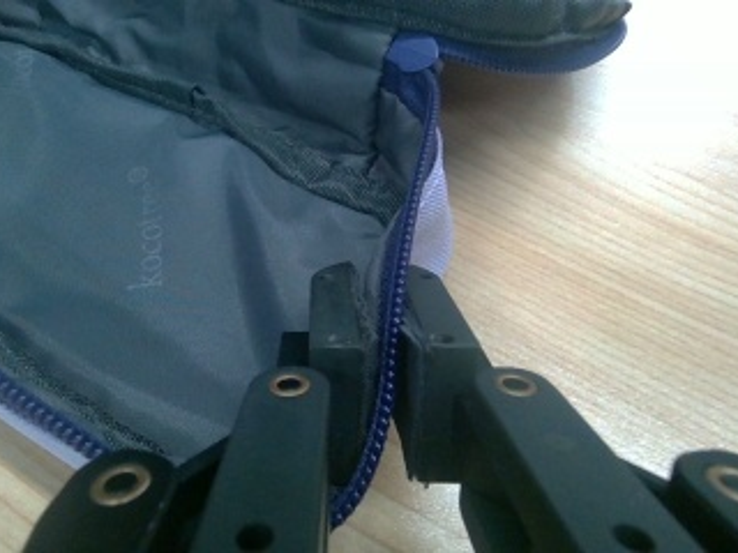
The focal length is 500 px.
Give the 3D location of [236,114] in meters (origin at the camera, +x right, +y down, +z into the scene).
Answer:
(-0.041, -0.050, 0.152)

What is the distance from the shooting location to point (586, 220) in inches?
5.94

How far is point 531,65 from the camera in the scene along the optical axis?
5.27 inches

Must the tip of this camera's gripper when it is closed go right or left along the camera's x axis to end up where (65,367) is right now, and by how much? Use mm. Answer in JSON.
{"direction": "left", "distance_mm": 59}

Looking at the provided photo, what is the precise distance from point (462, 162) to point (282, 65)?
0.06m

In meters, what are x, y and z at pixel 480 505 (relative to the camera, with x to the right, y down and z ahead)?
(0.015, 0.030, 0.068)

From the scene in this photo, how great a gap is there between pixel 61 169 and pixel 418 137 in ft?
0.34

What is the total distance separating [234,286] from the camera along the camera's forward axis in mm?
111

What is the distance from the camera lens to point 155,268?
0.375ft

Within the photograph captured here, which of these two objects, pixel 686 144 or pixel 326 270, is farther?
pixel 686 144

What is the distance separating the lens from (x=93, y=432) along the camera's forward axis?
0.09 metres

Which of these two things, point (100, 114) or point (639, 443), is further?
point (100, 114)

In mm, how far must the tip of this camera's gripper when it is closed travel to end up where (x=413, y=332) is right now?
34

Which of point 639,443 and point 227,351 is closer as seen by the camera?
point 227,351

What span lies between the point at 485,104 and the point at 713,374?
0.342 feet

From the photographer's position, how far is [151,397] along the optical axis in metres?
0.09

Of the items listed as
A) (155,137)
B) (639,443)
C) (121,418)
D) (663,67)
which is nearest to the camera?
(121,418)

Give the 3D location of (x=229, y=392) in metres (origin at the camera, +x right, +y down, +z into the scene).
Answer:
(-0.027, 0.022, 0.094)

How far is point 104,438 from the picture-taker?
8.6 cm

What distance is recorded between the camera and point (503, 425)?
0.204 feet

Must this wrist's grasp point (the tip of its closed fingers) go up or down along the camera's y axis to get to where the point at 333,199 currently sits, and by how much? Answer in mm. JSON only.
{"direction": "up", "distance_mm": 26}

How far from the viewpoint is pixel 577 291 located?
13.9cm

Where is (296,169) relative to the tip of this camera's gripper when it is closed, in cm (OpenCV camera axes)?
(-2.0, -3.6, 2.3)

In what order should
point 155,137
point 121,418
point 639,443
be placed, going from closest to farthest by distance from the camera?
point 121,418 → point 639,443 → point 155,137

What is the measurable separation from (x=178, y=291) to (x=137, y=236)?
0.02 m

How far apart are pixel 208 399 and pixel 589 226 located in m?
0.12
